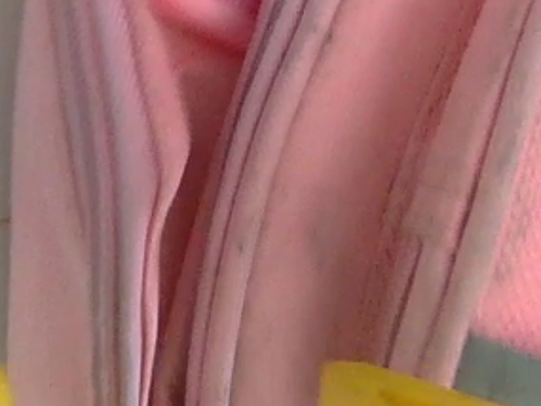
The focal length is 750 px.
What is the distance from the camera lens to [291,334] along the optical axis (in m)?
0.113

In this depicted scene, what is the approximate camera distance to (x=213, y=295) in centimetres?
10.5

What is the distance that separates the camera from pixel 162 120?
0.101 m

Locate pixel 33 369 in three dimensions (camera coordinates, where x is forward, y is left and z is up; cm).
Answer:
(11.0, 3.5, -2.5)

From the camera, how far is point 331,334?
11.6 centimetres

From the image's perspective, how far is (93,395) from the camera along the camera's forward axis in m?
0.105

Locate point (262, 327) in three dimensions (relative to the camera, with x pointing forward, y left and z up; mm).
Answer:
(110, 1, -18)

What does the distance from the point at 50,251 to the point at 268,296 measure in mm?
33

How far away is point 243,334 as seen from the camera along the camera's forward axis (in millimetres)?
108

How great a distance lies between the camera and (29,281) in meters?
0.110

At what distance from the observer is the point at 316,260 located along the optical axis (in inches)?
4.51

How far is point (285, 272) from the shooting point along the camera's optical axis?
111mm

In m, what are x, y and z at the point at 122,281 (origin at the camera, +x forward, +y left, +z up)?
(0.100, 0.020, -0.011)
